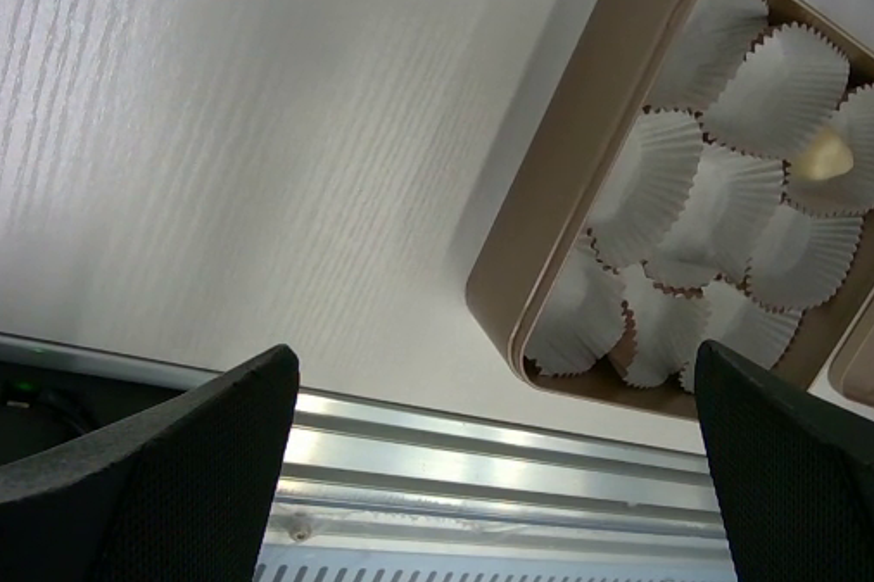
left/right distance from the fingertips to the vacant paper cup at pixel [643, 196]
70 millimetres to the right
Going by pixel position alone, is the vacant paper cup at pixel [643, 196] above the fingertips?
yes
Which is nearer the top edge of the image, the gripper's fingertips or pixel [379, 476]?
the gripper's fingertips
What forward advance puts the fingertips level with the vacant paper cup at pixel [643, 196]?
~145 millimetres
